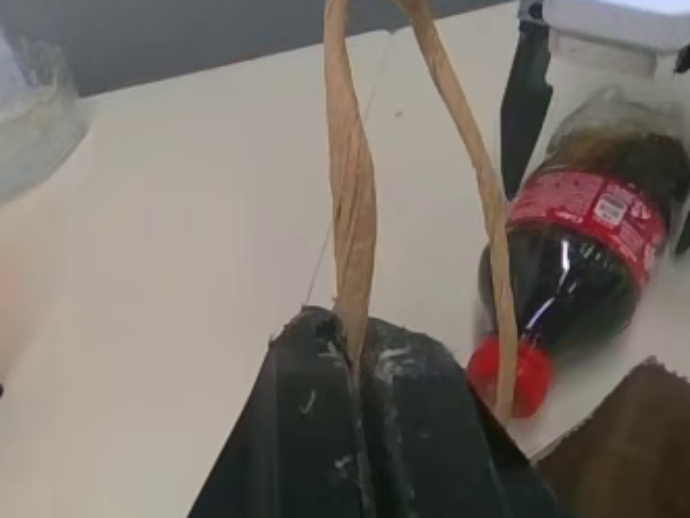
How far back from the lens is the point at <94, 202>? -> 0.549 m
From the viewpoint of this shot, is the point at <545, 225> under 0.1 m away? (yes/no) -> no
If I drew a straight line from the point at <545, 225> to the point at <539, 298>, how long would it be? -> 0.027 m
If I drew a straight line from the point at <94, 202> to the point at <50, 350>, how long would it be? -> 0.144 m
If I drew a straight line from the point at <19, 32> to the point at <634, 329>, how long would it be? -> 0.644 m
